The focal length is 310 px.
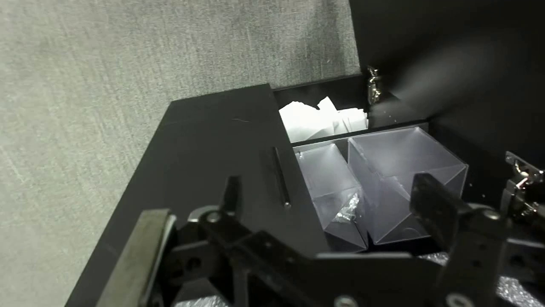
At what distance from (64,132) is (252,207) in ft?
3.333

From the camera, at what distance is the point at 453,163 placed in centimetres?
54.1

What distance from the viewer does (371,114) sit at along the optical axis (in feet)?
3.093

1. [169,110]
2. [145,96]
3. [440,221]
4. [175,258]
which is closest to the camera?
[175,258]

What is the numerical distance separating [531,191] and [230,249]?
479 mm

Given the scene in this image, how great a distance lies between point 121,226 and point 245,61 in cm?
71.8

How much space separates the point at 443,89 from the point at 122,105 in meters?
0.981

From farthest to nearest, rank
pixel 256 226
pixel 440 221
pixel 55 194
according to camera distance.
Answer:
pixel 55 194
pixel 256 226
pixel 440 221

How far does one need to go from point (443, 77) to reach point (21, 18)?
1.150 metres

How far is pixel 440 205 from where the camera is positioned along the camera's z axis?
0.441 ft

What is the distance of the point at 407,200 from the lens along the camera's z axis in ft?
1.727

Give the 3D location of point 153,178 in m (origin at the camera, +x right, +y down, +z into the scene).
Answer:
(-0.218, 0.043, 0.570)

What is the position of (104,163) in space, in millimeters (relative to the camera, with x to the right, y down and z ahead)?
(-645, 32, 1189)

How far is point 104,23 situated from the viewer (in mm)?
957

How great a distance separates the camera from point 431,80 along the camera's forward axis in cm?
58.1

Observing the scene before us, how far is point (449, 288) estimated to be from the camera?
7.3 centimetres

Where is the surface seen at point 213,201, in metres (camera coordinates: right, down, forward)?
(-0.089, 0.068, 0.459)

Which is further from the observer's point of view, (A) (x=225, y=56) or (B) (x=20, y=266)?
(B) (x=20, y=266)

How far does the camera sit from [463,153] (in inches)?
21.60

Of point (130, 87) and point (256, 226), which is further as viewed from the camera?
point (130, 87)

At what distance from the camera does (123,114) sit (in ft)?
3.610

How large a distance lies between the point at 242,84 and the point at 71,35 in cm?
54.4

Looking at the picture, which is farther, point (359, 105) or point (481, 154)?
point (359, 105)
